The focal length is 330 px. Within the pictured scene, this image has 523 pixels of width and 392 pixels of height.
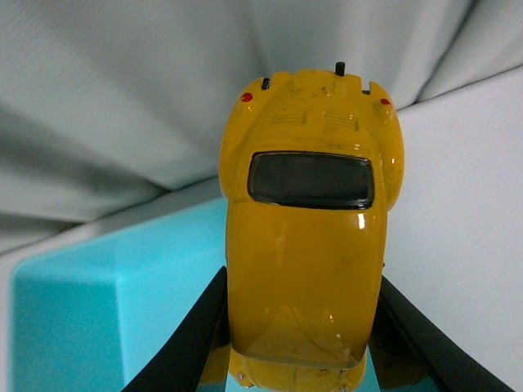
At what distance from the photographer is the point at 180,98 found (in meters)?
0.188

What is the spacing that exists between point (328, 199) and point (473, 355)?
0.258 m

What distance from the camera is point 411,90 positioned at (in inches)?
10.34

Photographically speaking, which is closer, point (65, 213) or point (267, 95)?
point (267, 95)

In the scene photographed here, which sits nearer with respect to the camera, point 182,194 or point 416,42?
point 416,42

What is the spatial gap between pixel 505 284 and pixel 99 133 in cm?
31.2

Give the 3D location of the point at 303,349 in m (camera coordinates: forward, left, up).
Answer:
(0.073, -0.010, -0.034)

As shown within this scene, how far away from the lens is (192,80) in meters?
0.176

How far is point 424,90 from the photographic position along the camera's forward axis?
10.71 inches

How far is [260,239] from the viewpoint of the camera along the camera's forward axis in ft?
0.232

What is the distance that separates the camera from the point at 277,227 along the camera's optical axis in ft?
0.229

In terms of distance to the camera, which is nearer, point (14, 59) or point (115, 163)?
point (14, 59)

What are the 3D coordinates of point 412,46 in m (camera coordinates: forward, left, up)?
(0.196, -0.091, 0.093)

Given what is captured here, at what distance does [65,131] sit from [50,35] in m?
0.072

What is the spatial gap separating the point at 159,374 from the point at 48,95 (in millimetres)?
148

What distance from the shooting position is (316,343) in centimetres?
7.3

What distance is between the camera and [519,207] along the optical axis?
263 mm

